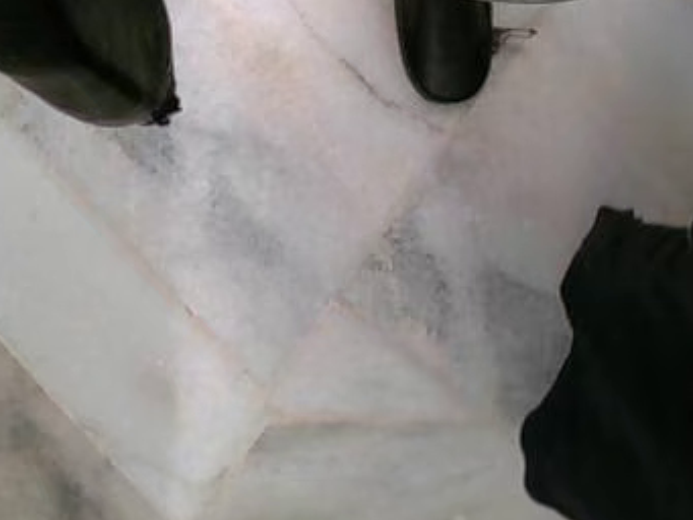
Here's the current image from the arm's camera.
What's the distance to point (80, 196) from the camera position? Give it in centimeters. 59.7
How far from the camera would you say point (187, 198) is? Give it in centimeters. 59.4
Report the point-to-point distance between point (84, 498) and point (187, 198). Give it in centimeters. 22.9
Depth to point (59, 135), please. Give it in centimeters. 59.2
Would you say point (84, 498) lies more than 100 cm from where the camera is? No.
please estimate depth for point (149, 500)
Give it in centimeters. 61.9
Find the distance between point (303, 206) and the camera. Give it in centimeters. 59.1
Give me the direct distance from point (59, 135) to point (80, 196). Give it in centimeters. 4.5
